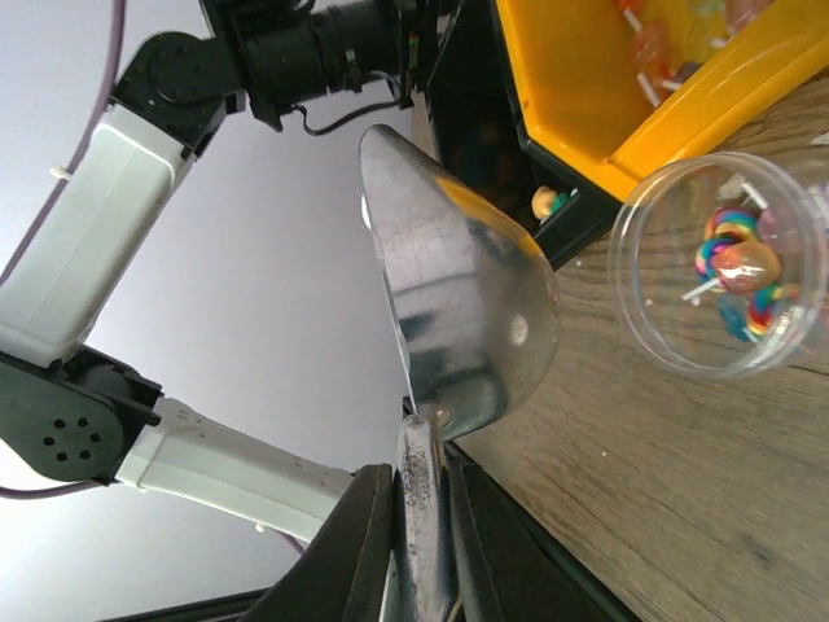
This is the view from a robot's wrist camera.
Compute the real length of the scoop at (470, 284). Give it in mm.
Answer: 58mm
